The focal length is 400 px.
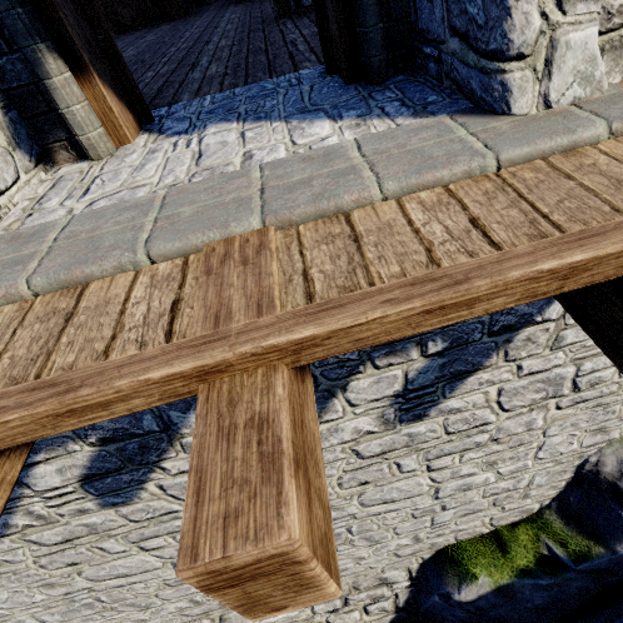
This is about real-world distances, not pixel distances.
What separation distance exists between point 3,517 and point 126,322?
13.1 feet

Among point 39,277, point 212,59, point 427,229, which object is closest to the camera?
point 427,229

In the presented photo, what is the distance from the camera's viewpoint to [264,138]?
2.48 metres

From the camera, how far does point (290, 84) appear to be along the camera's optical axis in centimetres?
330

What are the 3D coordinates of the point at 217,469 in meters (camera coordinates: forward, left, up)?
(1.12, 0.24, -0.41)

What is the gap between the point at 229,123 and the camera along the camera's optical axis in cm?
288

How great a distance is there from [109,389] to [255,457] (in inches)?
20.9

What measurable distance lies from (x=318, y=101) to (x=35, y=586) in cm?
642

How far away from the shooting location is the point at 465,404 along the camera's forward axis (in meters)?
4.05

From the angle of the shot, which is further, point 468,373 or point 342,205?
point 468,373

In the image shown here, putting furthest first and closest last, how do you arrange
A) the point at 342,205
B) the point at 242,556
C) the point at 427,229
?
the point at 342,205 → the point at 427,229 → the point at 242,556

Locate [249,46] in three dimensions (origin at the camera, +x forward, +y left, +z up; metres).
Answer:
(5.26, 0.83, 3.62)

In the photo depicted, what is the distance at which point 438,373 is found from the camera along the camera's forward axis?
3.63 m

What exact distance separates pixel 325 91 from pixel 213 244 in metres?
1.87

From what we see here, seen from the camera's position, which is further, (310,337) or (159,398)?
(159,398)

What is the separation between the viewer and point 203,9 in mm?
12998

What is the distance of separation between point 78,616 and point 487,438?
624 cm

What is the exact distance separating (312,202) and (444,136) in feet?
2.54

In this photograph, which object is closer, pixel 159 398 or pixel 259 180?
pixel 159 398

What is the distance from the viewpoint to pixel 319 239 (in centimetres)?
164

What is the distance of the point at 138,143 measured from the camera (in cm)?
304

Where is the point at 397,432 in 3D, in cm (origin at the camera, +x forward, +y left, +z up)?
(422, -91, -124)

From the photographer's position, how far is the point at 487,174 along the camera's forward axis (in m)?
1.68
